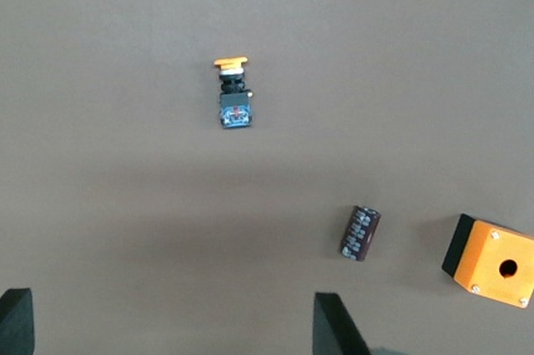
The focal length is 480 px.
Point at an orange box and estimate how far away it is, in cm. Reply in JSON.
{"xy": [497, 261], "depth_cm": 53.4}
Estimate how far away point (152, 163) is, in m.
0.58
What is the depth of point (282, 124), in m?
0.58
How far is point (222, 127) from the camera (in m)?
0.58
